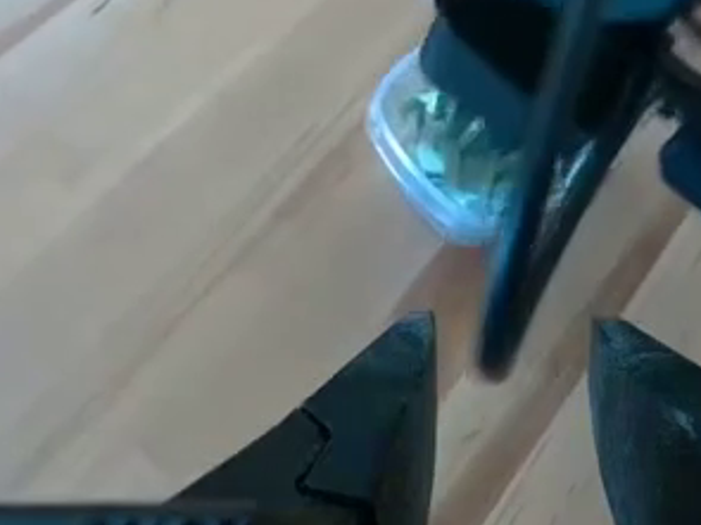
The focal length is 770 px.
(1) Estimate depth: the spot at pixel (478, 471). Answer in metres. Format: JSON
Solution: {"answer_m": 0.330}
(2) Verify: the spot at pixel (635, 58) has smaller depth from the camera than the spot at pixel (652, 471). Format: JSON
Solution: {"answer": false}
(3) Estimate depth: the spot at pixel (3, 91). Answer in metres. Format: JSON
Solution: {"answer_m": 0.379}
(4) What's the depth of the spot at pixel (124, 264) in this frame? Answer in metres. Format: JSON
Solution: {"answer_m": 0.354}
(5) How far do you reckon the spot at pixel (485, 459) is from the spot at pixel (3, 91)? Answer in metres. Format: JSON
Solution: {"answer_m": 0.279}
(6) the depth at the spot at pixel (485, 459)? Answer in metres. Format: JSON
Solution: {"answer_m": 0.332}
